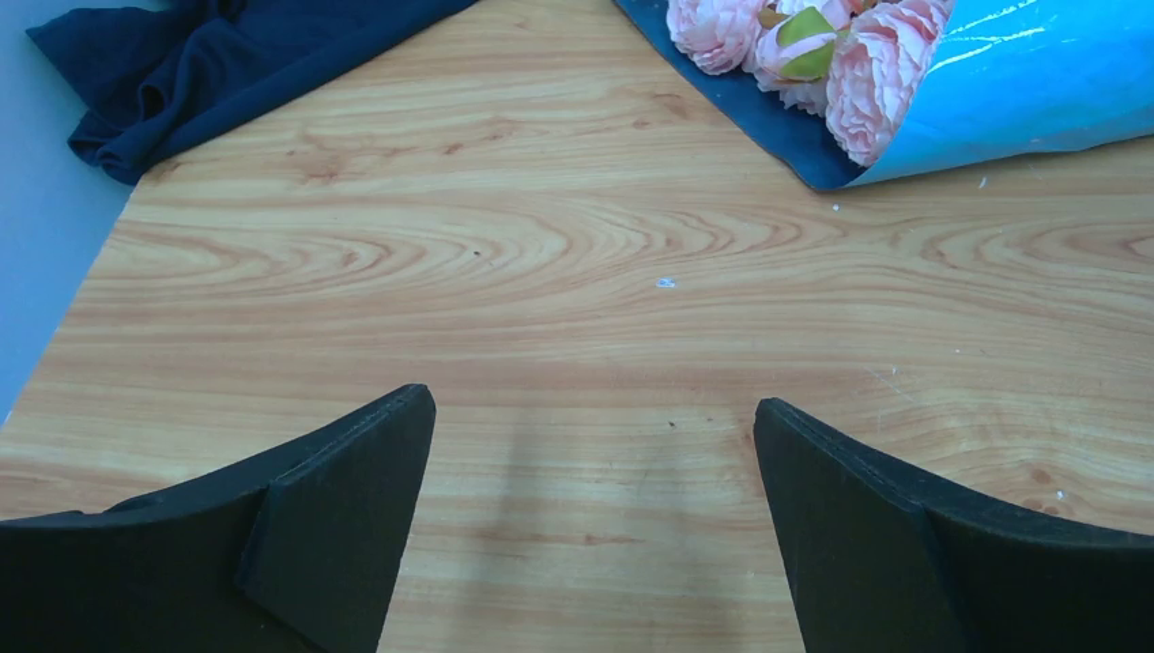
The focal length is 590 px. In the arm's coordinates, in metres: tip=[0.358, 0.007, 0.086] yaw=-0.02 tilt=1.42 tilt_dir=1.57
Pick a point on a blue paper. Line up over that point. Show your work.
Blue paper: at (1040, 78)
Where the gripper would land: (612, 488)
Offset right in the picture: about 0.159 m
Offset up in the picture: about 0.128 m
Picture right, in the arm's axes = (cos(yaw), sin(yaw)) = (cos(-0.02), sin(-0.02)) = (1.000, -0.020)
Picture up, in the arm's axes = (-sin(yaw), cos(yaw)) = (0.020, 1.000)
Move = offset right * picture right + offset up * picture up = 0.159 * (1.000, -0.020) + 0.128 * (0.020, 1.000) = (0.162, 0.125) m
Target = tip + move = (0.358, 0.007) + (0.162, 0.125) = (0.520, 0.132) m
Distance to move = sqrt(0.162^2 + 0.125^2) = 0.205 m
Lined up before moving (within 0.02 m)? 0.205 >= 0.02, so no
